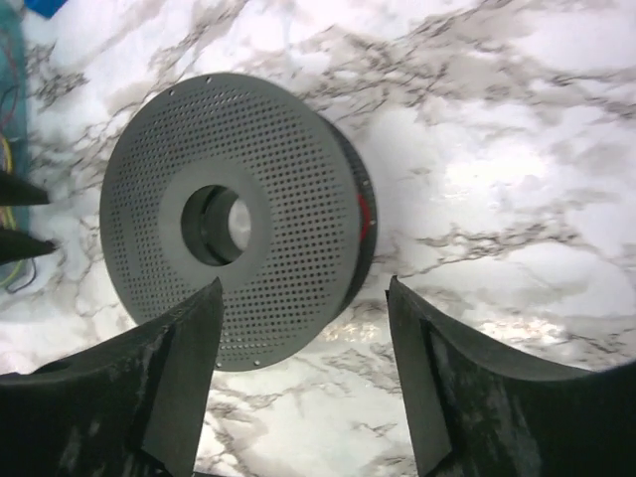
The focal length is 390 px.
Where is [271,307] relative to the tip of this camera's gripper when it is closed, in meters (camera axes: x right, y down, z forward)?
(-0.025, 0.023, 0.103)

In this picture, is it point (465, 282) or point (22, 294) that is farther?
point (22, 294)

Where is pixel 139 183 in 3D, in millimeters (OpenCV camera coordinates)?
(-130, -41, 278)

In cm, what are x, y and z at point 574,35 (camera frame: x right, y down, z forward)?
(16.2, -13.1, 24.5)

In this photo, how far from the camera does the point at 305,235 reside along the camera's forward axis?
0.790 feet

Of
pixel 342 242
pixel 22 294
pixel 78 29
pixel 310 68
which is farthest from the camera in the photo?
pixel 22 294

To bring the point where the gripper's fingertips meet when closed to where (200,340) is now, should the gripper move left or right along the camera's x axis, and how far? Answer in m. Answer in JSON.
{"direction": "left", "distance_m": 0.031}

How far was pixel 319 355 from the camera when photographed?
317mm

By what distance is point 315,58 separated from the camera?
11.80 inches

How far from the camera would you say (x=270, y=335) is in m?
0.25

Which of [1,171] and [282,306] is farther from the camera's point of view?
[1,171]

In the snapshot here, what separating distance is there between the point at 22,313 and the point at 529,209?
0.51 meters

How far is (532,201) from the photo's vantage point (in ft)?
0.85

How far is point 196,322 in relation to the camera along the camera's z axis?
11.6 centimetres

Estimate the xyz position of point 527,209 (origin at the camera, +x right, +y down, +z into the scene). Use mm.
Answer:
(139, -21, 261)

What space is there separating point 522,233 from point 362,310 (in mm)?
127

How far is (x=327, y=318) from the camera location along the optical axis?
24.0 centimetres

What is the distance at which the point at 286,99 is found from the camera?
0.24 m

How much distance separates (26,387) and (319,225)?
7.50 inches

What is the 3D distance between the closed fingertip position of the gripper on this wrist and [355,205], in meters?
0.09

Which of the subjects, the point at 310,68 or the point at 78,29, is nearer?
the point at 310,68

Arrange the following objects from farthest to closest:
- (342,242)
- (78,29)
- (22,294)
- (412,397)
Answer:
(22,294) → (78,29) → (342,242) → (412,397)

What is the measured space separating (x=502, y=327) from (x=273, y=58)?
0.877ft

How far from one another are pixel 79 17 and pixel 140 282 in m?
0.28

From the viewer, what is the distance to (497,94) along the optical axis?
0.26 m

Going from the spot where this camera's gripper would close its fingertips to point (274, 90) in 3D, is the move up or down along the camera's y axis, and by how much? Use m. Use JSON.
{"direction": "up", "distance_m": 0.113}

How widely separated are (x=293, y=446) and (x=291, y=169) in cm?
23.7
